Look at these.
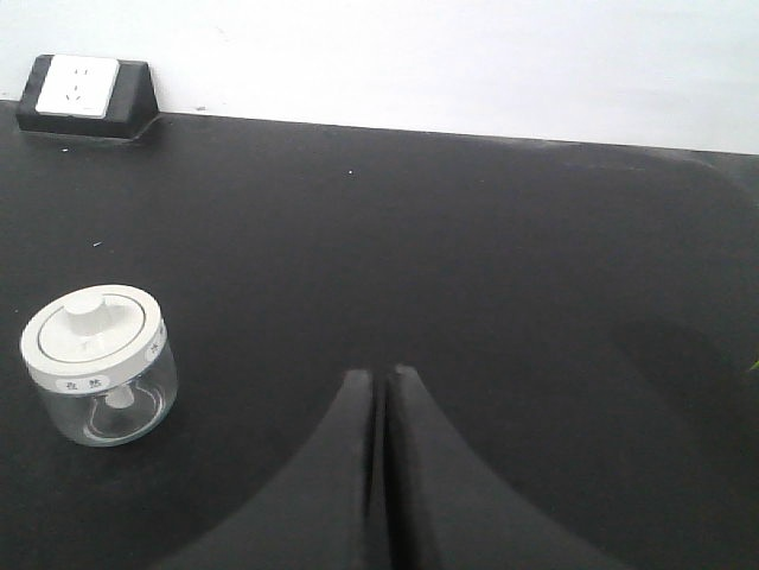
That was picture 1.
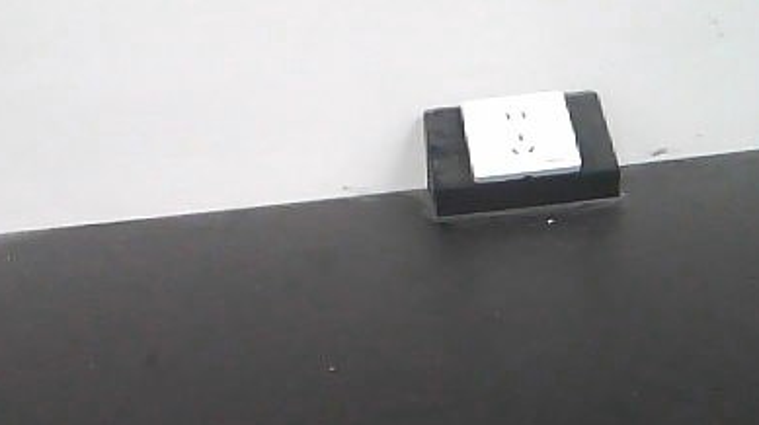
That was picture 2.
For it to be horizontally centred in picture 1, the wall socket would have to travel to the right.
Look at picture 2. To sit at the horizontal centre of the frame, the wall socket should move left.
